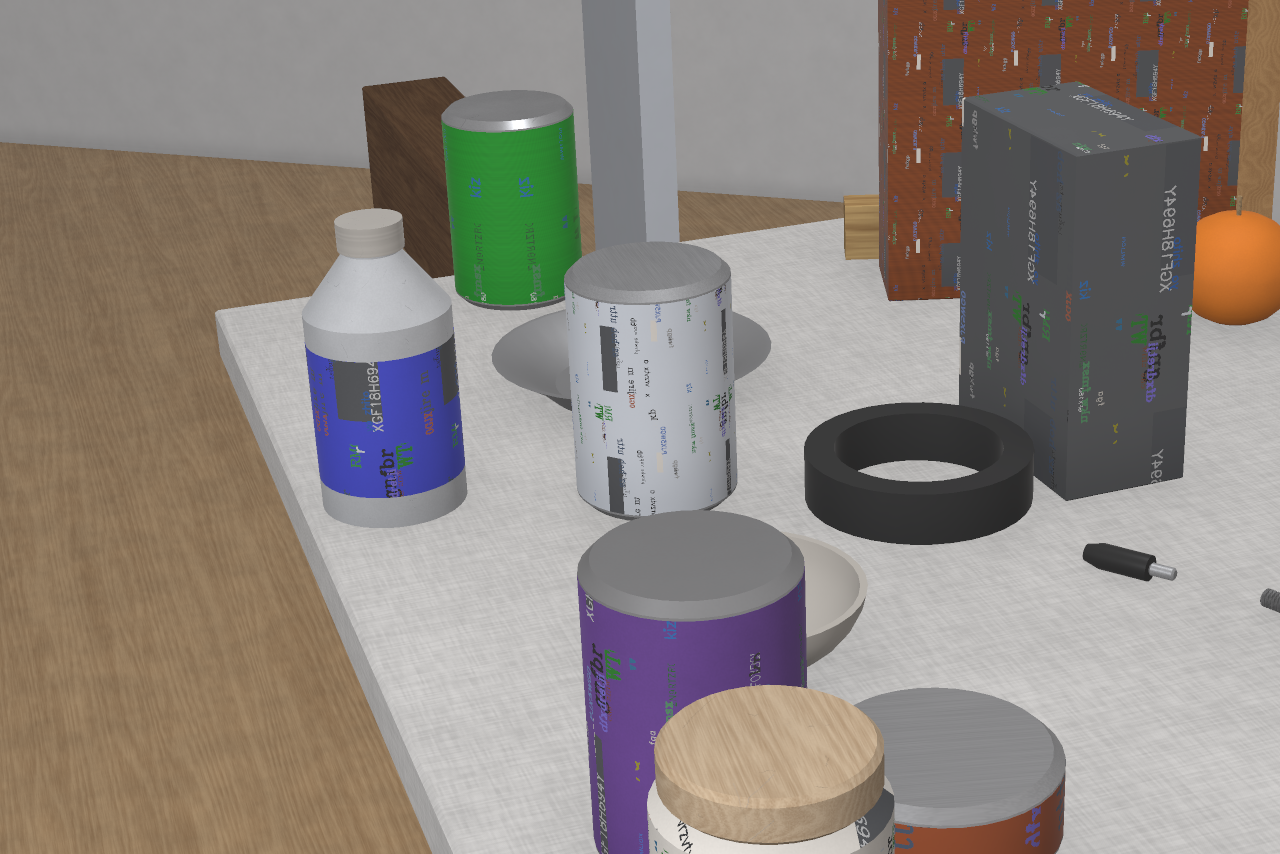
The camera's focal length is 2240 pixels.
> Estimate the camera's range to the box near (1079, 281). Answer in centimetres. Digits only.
96.2
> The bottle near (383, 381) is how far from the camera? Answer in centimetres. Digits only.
98.2
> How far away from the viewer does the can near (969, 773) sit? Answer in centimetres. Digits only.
73.6
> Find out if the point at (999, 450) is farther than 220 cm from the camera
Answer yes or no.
No.
